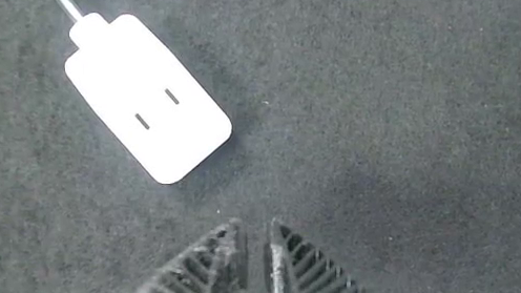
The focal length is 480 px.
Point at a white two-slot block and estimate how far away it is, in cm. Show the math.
Pixel: (148, 96)
Edge pixels: (67, 77), (135, 16)
Span in pixels = √((135 - 67)² + (77 - 16)²) = 91 px
True span ≈ 2.9 cm
Distance = focal length × true span / span in pixels = 480 × 2.9 / 91 = 15.3 cm
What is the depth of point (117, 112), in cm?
15.0
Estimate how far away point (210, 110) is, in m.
0.15
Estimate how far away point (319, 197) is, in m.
0.18
